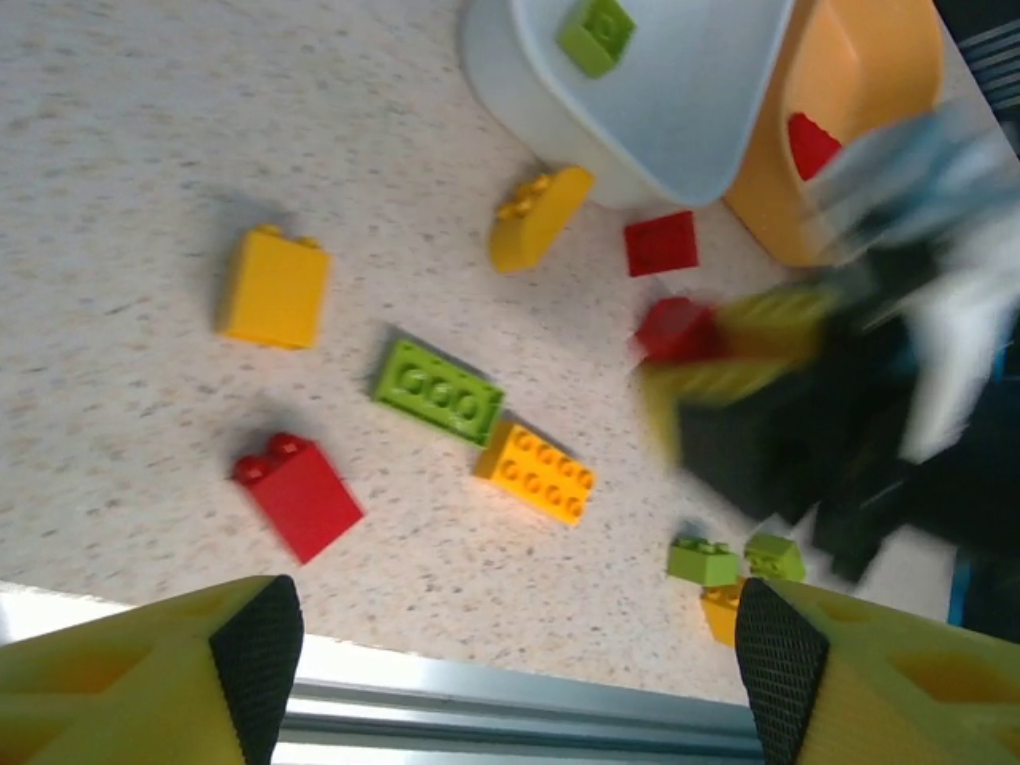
compared to the green brick at [698, 561], the green lego at [431, 389] is more to the left in this shot.
the on-screen vertical direction for getting the green brick at [698, 561] to the green lego at [431, 389] is up
